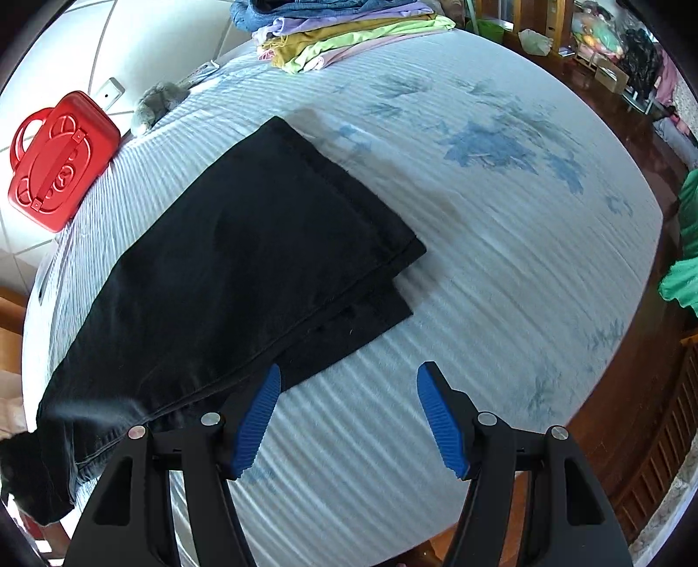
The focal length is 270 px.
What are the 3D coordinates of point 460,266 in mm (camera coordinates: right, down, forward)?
(67, -17, 148)

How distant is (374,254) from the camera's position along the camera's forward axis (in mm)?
151

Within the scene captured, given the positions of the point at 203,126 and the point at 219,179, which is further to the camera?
the point at 203,126

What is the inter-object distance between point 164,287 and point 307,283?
13.0 centimetres

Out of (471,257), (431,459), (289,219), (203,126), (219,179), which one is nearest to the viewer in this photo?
(431,459)

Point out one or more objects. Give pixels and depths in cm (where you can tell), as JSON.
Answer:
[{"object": "bed", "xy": [501, 305], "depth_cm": 13.5}, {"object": "red plastic case", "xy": [60, 161]}, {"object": "trousers", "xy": [244, 261], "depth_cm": 17.4}, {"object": "dark wooden floor", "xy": [628, 130]}]

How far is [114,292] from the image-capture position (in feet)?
0.647

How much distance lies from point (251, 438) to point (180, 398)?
110 millimetres

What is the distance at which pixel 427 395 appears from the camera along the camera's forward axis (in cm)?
9.9

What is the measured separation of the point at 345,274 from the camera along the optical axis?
0.153 meters

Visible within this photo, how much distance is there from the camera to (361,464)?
5.02 inches

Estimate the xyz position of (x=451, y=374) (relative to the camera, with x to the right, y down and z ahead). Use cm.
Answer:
(5.7, 4.2, 13.2)

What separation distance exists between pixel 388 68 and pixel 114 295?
389mm

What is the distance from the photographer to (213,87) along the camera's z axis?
0.332m

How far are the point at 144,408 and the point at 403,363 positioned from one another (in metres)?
0.184

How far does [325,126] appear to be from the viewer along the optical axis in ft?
0.692

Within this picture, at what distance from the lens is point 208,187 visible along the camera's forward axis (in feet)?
0.688

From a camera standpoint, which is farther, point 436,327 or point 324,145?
point 324,145
